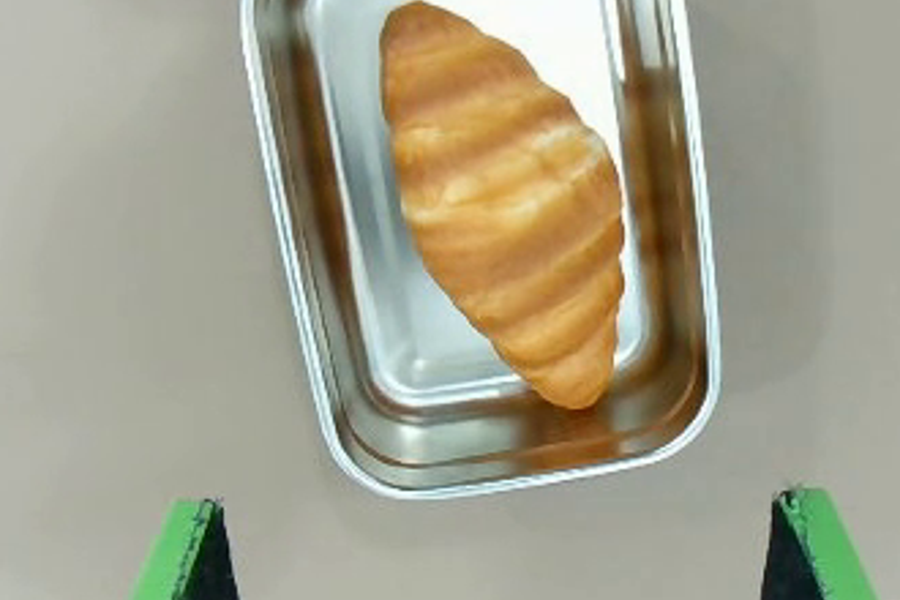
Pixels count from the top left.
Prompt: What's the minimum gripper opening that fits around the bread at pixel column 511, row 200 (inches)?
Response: 2.6 in

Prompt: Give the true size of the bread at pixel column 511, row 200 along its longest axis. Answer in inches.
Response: 4.6 in

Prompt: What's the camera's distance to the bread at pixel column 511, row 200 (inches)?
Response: 11.7 in

